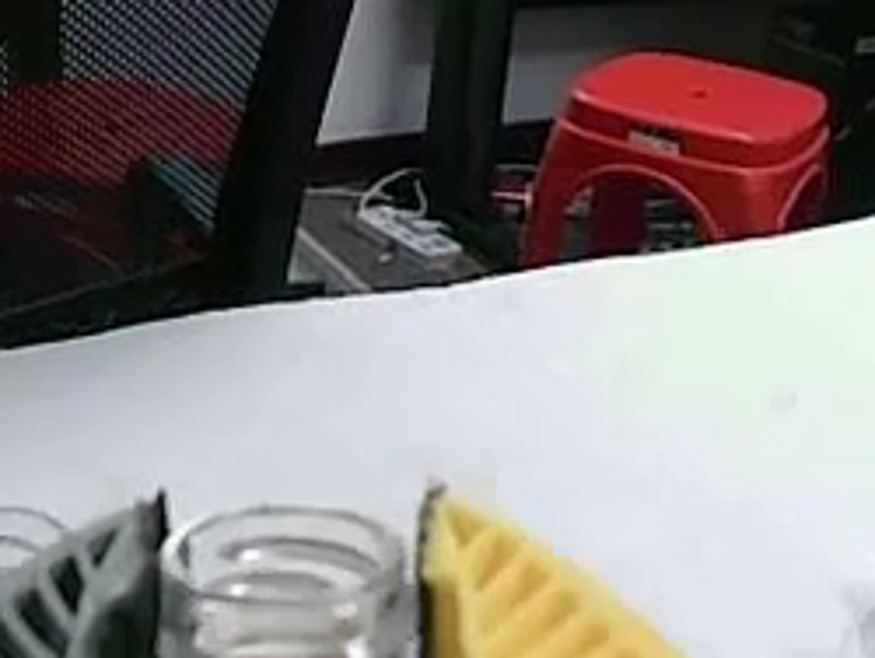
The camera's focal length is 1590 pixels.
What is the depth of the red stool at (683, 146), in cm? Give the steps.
Real size ≈ 30.8 cm
Opposite edges: (542, 165), (826, 127)
Apparent size = sqrt((826 - 542)^2 + (165 - 127)^2) = 287 px
Distance = focal length * real size / apparent size = 1590 * 30.8 / 287 = 170.6 cm
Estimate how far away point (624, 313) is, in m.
0.491
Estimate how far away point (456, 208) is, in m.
2.366
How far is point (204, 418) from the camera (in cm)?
41.6
